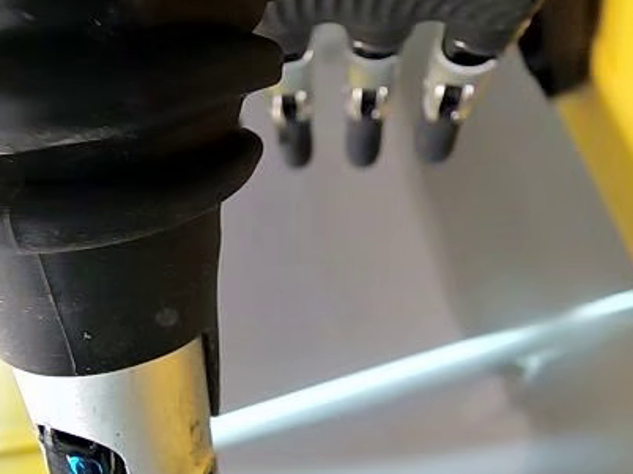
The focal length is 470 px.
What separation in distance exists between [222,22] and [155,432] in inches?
2.74

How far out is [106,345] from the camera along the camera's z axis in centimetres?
7.6

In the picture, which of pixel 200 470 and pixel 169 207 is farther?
pixel 200 470

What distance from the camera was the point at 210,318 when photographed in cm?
9.0

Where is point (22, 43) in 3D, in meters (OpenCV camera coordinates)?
(-0.031, -0.020, 0.050)

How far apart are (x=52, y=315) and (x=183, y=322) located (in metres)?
0.020

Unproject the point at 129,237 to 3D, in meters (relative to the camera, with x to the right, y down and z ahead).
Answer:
(-0.026, 0.000, 0.067)

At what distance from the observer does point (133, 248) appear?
2.74 inches

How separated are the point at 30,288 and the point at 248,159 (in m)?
0.038

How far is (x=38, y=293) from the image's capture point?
6.8 centimetres

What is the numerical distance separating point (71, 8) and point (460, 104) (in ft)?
0.459

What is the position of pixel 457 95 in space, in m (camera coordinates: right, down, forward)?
(0.047, -0.047, 0.160)

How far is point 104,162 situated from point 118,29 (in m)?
0.017

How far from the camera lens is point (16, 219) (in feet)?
0.195

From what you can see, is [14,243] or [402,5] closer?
[14,243]

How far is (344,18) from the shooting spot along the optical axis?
0.353ft

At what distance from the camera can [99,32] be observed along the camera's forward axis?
5.2 centimetres

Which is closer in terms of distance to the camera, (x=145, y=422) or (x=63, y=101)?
(x=63, y=101)

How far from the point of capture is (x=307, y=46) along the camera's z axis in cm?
13.4

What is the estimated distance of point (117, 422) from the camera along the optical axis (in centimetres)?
8.2

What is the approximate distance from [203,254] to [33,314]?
2.7 centimetres
